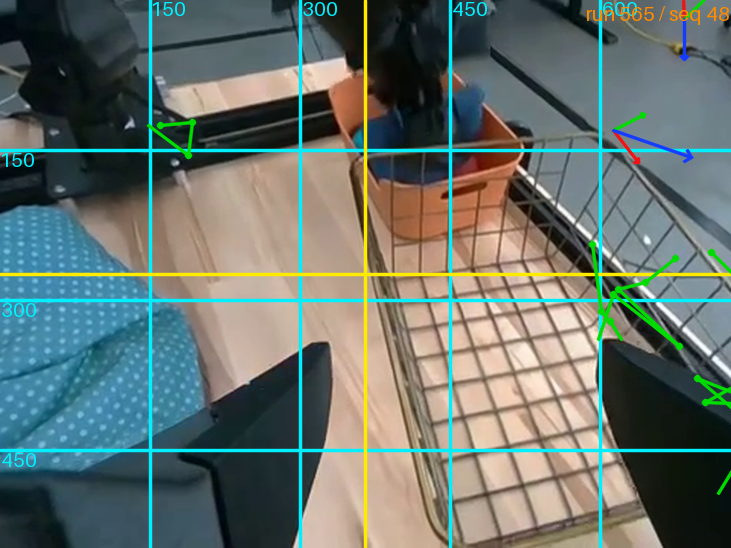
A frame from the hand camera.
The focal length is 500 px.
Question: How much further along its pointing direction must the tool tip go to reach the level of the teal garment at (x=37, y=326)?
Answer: Around 203 millimetres forward.

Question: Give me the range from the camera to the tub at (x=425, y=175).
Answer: It's 454 millimetres away.

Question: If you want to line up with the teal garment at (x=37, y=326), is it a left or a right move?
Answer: Left.

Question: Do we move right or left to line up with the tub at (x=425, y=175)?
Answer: Left for the tub at (x=425, y=175).

